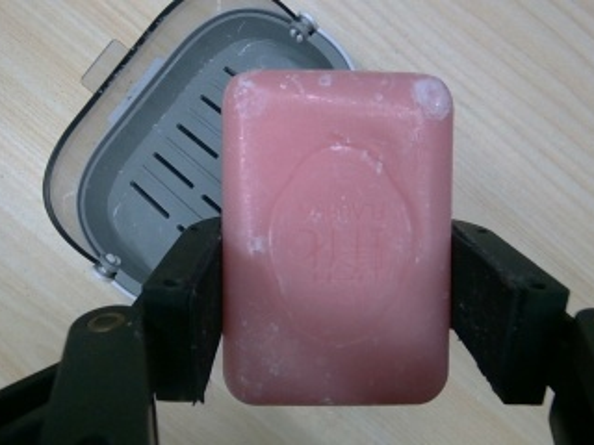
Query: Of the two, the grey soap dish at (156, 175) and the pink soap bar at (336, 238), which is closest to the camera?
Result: The pink soap bar
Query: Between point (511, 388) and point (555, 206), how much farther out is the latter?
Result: Around 13.5 centimeters
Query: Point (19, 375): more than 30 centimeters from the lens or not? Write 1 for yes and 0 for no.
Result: 0
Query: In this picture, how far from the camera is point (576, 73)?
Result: Around 20.6 centimeters
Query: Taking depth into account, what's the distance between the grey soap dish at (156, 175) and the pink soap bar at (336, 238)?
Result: Around 12.7 centimeters
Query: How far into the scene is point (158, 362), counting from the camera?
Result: Around 7.1 centimeters
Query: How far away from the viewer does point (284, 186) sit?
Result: Around 8.2 centimeters
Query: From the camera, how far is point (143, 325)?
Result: Around 6.8 centimeters
